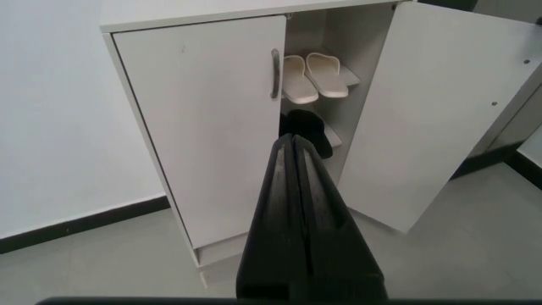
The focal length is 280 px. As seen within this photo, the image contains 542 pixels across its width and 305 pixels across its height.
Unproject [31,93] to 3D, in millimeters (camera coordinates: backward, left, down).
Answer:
(-709, 614, -157)

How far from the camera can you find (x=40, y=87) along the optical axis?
0.706 meters

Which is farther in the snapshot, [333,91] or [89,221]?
[89,221]

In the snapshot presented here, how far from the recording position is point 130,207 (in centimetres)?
109.4

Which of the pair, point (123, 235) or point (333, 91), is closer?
point (333, 91)

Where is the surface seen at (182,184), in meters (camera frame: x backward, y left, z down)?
(-0.657, 0.207, 0.070)

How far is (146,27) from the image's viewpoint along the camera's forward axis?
39.7cm

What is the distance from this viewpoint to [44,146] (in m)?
0.815

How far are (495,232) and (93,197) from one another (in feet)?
5.359

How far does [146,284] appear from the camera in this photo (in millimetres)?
976

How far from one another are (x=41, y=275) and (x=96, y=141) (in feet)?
1.833

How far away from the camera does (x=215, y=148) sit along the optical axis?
2.017 feet

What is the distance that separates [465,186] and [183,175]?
4.368ft

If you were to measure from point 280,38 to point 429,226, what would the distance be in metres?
1.081

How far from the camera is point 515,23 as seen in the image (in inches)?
19.63

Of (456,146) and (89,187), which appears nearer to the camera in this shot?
(456,146)

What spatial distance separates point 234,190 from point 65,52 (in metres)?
0.535

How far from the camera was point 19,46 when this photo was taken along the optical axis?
0.635 m

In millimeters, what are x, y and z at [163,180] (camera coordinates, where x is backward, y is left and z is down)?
(-618, 236, 56)

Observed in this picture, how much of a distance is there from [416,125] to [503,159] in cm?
109.6

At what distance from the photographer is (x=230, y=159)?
65.8 centimetres

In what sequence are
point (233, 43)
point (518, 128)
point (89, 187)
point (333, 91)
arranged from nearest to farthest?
point (233, 43), point (333, 91), point (89, 187), point (518, 128)

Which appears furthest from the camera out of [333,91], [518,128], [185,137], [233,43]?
[518,128]
